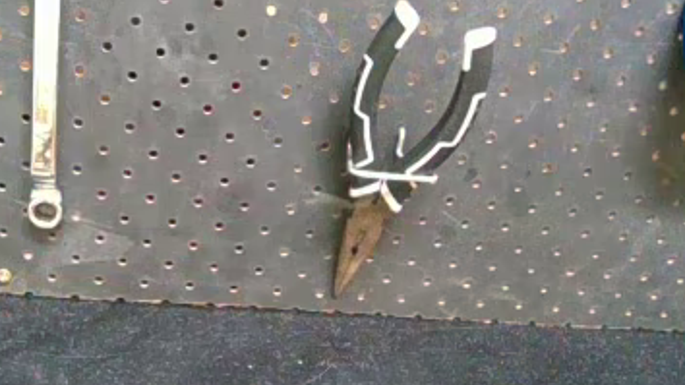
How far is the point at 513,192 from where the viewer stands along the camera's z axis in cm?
38.0

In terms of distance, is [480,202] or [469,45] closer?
[469,45]

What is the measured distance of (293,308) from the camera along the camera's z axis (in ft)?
1.23

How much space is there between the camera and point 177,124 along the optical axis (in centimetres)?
31.7

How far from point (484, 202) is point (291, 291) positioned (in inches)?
4.82

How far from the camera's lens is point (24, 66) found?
0.941ft

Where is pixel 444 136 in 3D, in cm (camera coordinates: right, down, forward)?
(4.5, -2.5, 30.3)

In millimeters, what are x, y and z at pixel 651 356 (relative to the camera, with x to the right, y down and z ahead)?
(190, 104, 421)

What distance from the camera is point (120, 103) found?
30.5 centimetres

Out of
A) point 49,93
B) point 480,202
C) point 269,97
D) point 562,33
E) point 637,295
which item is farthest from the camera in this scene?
point 637,295

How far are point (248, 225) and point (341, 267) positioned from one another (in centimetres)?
6.1

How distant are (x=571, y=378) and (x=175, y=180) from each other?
0.25 m

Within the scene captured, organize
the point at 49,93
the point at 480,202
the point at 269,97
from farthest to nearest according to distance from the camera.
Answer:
1. the point at 480,202
2. the point at 269,97
3. the point at 49,93

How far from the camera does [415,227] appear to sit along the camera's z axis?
1.229 feet

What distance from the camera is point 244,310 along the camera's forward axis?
36.5cm

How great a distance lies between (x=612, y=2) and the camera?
35.0cm

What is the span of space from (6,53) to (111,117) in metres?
0.06

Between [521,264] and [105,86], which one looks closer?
[105,86]

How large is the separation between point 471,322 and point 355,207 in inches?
4.71

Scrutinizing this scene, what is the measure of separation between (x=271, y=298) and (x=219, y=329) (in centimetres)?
4.0

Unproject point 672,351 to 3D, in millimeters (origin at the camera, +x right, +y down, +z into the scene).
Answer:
(208, 103, 434)

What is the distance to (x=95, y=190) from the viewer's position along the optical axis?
0.32 meters

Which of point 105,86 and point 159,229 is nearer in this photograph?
point 105,86
